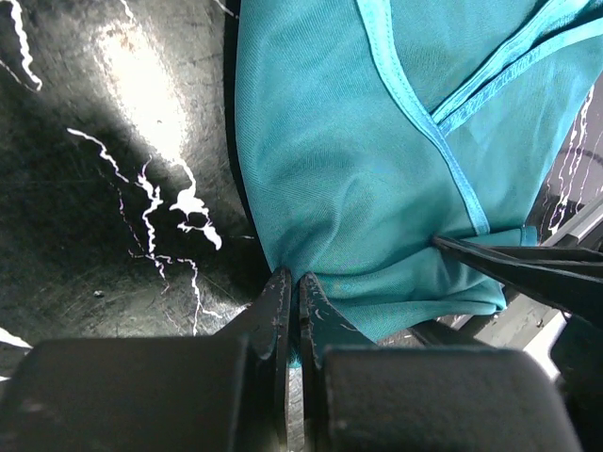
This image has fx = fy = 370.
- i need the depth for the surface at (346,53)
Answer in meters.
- ~0.126 m
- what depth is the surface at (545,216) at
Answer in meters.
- ~0.302 m
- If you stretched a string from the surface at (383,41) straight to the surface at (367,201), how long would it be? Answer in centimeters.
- ~6.2 cm
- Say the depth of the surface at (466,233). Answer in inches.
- ~8.5 in
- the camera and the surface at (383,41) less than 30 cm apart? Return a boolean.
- True
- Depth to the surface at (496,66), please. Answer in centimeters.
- ~17.6 cm
